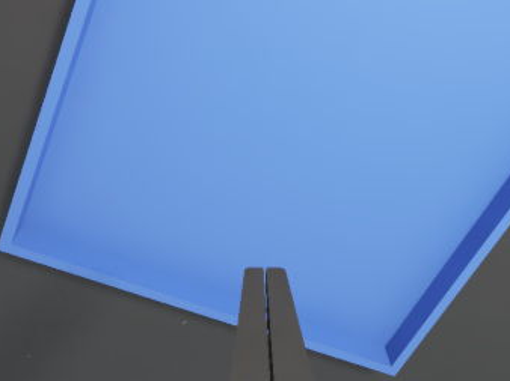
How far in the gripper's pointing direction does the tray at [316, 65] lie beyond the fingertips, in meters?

0.136

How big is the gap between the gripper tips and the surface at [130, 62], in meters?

0.150

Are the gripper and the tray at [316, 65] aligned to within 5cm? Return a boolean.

true

